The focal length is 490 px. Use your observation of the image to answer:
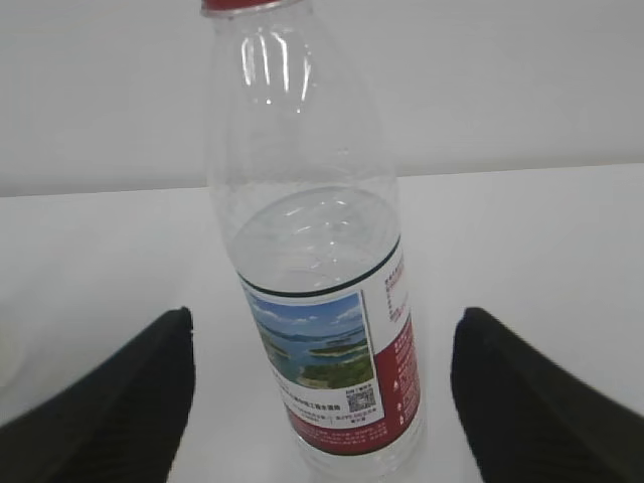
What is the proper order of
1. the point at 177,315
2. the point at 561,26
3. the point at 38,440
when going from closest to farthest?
the point at 38,440
the point at 177,315
the point at 561,26

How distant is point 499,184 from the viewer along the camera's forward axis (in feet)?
1.330

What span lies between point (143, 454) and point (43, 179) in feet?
1.671

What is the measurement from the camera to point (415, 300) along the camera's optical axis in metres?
0.318

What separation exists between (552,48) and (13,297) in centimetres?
45.4

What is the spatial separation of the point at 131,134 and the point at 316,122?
178 millimetres

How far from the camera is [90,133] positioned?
0.471 metres

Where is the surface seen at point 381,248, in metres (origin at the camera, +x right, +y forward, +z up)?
(0.019, 0.160, -0.008)

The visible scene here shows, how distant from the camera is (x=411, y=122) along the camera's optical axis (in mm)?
417

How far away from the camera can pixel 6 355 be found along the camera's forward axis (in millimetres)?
342

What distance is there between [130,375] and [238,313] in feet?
0.843

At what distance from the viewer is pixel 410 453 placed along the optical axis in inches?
8.80

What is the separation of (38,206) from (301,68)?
31.5 cm

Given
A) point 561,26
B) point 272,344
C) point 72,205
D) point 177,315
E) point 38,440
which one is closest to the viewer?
point 38,440

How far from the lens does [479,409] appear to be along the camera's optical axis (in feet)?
0.327

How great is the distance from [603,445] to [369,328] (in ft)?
0.346

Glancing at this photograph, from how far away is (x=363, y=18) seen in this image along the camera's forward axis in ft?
1.216

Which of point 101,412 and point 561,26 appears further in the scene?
point 561,26

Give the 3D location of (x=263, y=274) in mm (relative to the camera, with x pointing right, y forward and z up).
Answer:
(-20, 161, -17)

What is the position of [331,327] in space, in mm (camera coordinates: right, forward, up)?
(2, 165, -35)

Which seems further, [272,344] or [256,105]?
[256,105]

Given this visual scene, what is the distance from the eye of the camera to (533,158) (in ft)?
1.391
